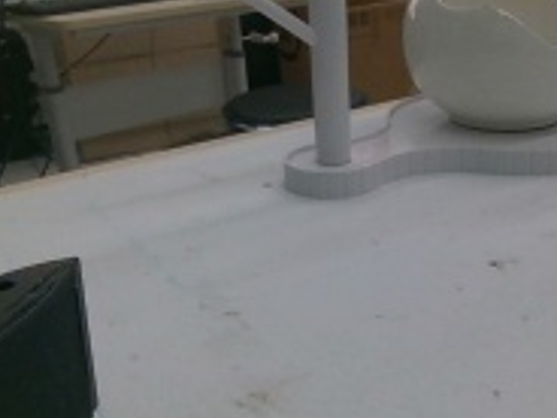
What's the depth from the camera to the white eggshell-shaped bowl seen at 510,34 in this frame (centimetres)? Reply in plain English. From the viewpoint of this photo, the white eggshell-shaped bowl seen at 510,34 is 36.7 centimetres away.
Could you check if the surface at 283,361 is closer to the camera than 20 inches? yes
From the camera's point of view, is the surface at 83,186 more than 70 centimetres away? no
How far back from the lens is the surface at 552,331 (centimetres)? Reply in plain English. The surface at 552,331 is at a depth of 23.1 centimetres.
